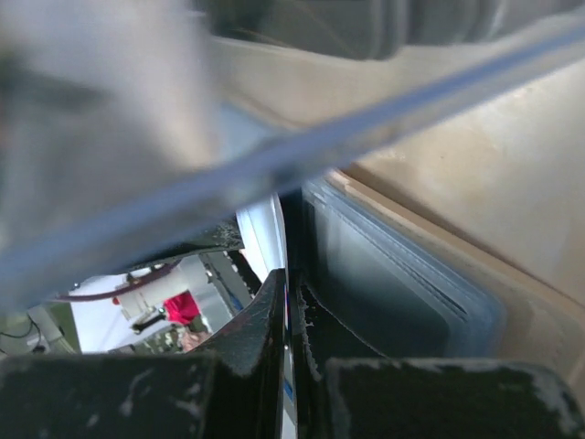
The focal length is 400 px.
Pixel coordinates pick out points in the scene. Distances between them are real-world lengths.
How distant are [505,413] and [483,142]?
0.158 ft

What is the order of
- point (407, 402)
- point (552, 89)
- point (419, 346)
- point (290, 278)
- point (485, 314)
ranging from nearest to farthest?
point (407, 402) < point (552, 89) < point (485, 314) < point (419, 346) < point (290, 278)

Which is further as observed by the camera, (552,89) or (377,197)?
(377,197)

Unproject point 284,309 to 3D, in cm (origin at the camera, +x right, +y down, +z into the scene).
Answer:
(-0.2, 2.4, 10.4)

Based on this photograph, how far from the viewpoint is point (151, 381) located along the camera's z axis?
0.03m

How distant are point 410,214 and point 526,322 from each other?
32mm

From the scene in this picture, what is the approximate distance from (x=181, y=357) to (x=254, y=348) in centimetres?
4.5

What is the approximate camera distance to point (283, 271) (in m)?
0.14

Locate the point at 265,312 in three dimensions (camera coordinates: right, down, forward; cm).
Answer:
(-0.7, 2.3, 9.8)

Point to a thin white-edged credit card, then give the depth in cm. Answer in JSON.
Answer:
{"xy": [264, 240], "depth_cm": 18.6}

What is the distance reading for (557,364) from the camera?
7.0 cm

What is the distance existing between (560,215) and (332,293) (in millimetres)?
98

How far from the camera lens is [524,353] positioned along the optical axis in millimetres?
76

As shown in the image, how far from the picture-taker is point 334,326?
91 mm

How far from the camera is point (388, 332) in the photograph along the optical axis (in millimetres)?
122

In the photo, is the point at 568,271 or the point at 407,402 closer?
the point at 407,402

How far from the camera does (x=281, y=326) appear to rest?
95 mm

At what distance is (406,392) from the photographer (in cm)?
3.1
